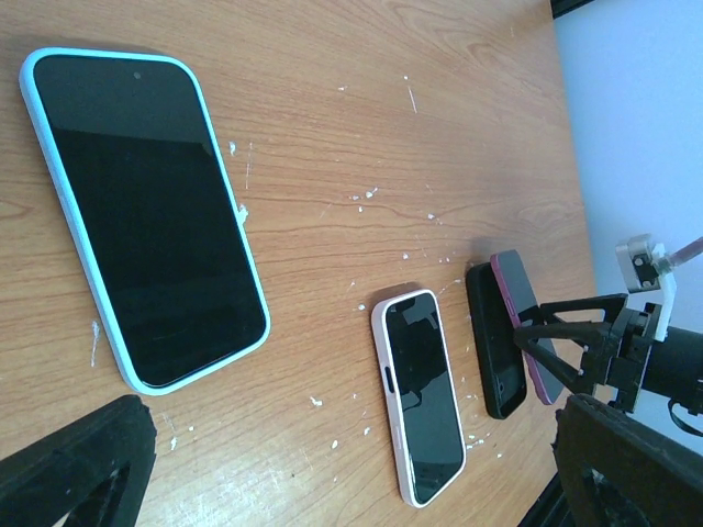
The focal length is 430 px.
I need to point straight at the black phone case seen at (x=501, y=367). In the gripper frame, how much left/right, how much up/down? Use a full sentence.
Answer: The alignment correction needed for the black phone case seen at (x=501, y=367) in the end effector's frame is 148 mm to the right and 199 mm down.
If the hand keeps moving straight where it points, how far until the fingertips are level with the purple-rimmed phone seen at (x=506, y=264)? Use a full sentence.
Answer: Along where the gripper points, the separation between its tips and the purple-rimmed phone seen at (x=506, y=264) is 313 mm.
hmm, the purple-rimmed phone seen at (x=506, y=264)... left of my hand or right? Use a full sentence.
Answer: Relative to the end effector, the purple-rimmed phone seen at (x=506, y=264) falls on the right.
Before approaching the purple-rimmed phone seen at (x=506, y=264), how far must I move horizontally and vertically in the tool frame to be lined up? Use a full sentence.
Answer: To line the gripper up with the purple-rimmed phone seen at (x=506, y=264) in its own frame, it should move 151 mm to the right and 104 mm down.
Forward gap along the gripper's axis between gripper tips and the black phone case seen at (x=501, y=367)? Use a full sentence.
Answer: The black phone case seen at (x=501, y=367) lies ahead of the gripper tips, along the gripper axis, by 274 mm.
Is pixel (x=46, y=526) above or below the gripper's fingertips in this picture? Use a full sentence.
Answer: In the picture, pixel (x=46, y=526) is below the gripper's fingertips.
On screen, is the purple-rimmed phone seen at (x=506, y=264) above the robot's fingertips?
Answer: Yes.
